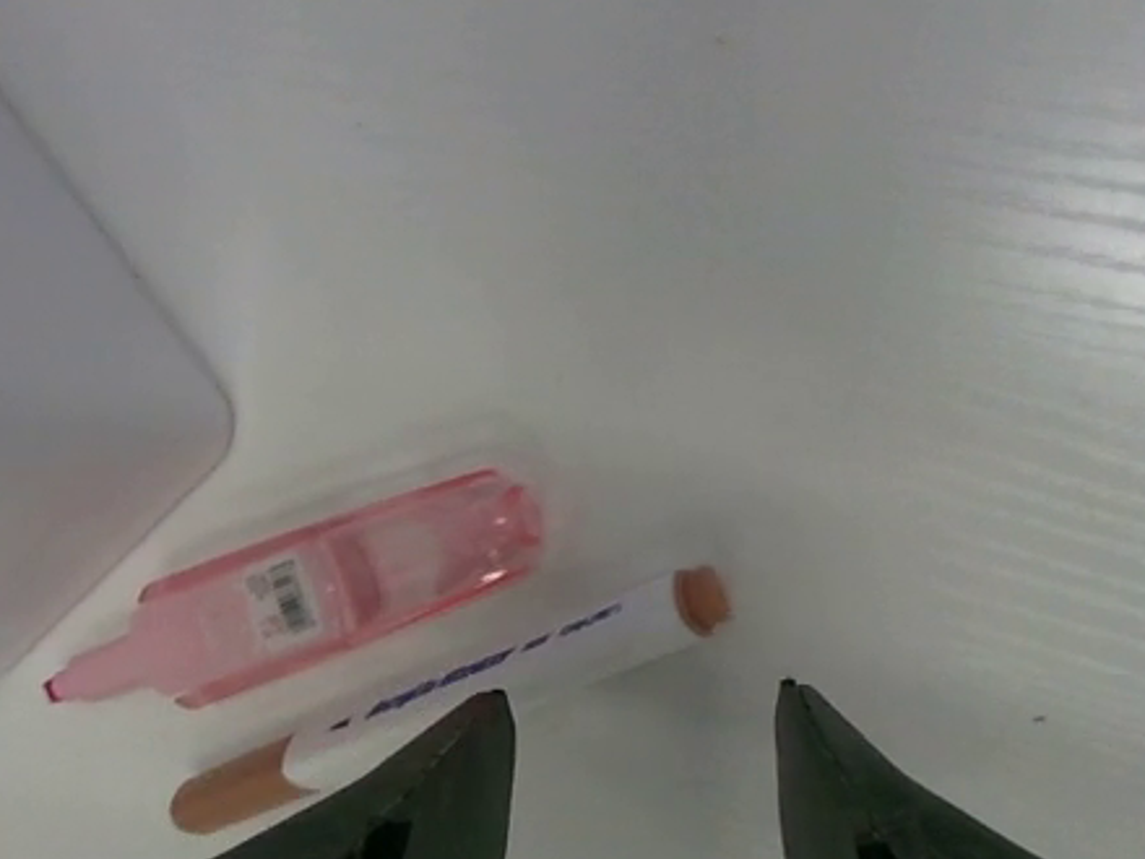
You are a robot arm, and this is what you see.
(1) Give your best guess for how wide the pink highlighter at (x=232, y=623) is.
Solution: 2.4 centimeters
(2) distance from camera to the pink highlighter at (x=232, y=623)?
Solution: It's about 19.2 centimeters away.
